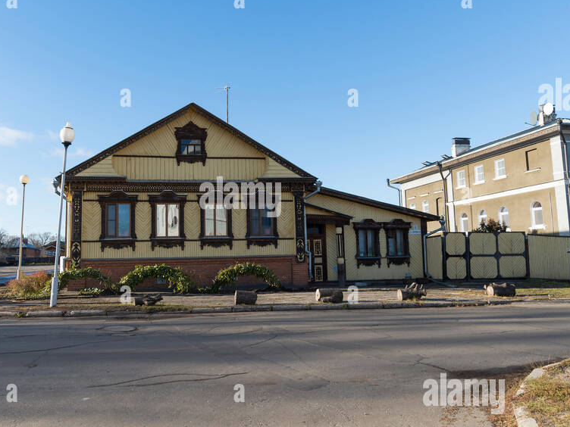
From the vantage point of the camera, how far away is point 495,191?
32408mm

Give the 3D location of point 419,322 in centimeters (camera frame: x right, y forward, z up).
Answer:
(344, 1210, -286)

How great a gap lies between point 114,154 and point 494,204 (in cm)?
2517

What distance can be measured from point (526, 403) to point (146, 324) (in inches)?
353

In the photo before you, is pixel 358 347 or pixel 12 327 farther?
pixel 12 327

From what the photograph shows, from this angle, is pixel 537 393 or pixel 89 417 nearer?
pixel 89 417

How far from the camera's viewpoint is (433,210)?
38231 millimetres

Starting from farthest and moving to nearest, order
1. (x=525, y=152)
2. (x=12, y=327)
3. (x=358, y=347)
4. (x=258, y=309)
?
(x=525, y=152), (x=258, y=309), (x=12, y=327), (x=358, y=347)

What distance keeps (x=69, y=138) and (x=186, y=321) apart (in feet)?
26.0

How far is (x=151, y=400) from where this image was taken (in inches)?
199

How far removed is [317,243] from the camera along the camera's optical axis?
24136 millimetres

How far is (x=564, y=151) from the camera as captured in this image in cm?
2790

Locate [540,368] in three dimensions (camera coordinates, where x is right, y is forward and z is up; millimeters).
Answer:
(3587, 6758, -2220)

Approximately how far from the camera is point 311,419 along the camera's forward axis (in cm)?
462

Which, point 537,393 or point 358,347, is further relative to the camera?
point 358,347

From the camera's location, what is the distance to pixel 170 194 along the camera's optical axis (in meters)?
21.0

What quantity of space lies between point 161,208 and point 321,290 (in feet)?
29.4

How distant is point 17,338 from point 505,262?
988 inches

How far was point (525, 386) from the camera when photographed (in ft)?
18.8

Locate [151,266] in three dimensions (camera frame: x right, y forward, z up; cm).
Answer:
(-592, 1934, -237)

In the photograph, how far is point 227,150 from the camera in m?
22.3

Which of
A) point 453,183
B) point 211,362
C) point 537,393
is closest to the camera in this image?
point 537,393

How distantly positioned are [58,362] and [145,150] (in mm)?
15693
